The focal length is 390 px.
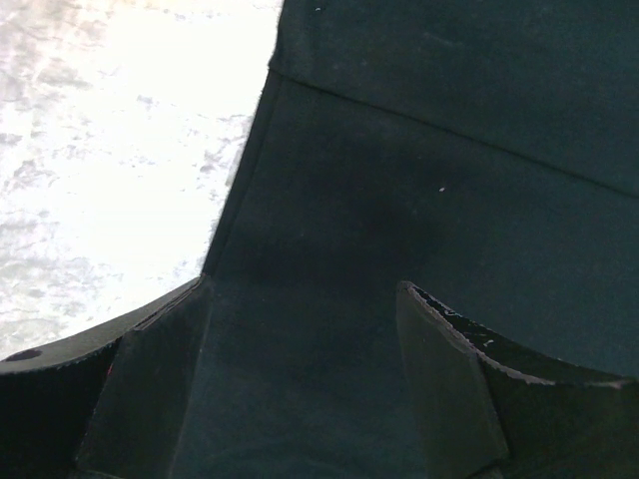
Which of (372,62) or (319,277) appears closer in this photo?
(372,62)

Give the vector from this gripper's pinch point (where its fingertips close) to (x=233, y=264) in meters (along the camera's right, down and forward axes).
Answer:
(-0.039, -0.006, 0.057)

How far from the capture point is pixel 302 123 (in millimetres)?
189

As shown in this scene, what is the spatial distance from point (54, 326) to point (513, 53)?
0.272 meters

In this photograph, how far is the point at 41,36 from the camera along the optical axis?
168 mm

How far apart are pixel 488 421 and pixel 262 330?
16.2 cm

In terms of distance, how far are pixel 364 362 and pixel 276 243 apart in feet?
0.295

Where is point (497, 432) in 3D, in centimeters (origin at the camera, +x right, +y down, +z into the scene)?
(3.1, 3.3, 6.6)

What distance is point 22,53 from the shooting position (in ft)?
0.555

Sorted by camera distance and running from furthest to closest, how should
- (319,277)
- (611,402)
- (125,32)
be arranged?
(319,277) → (125,32) → (611,402)

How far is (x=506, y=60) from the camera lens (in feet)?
0.612

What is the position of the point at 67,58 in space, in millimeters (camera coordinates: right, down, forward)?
(-111, -82, 171)

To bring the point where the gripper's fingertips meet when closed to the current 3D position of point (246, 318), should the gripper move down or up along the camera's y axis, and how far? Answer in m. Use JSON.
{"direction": "down", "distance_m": 0.025}

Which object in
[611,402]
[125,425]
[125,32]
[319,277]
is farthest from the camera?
[319,277]

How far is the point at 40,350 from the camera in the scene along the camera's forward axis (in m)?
0.078

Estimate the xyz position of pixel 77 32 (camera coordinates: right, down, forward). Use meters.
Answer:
(-0.105, -0.092, 0.169)

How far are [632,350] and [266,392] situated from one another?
0.765ft

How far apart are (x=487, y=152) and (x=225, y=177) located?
13.4 cm

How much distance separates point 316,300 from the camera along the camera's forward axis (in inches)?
8.52

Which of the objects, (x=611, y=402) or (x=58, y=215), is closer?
(x=611, y=402)

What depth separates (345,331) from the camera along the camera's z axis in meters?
0.224

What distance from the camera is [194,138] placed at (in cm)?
18.6

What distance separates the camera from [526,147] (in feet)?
0.656

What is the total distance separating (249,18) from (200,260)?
118 mm

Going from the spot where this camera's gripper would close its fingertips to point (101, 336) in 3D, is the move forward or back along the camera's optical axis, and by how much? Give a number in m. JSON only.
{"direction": "back", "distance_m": 0.062}

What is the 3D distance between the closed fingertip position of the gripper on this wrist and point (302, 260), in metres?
0.060
